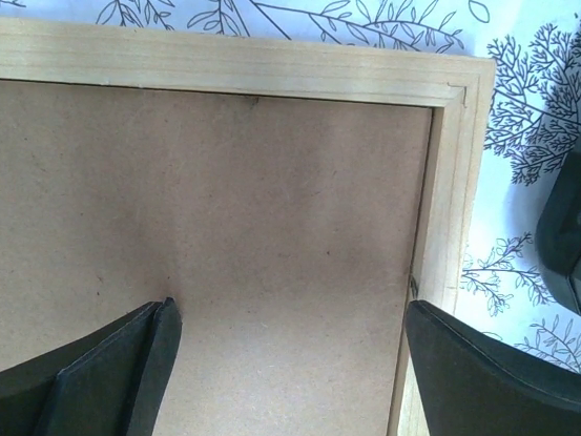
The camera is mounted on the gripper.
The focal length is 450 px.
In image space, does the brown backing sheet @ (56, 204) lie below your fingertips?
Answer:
No.
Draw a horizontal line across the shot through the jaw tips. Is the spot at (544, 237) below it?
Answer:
No.
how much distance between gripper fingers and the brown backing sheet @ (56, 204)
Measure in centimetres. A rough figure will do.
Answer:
8 cm.
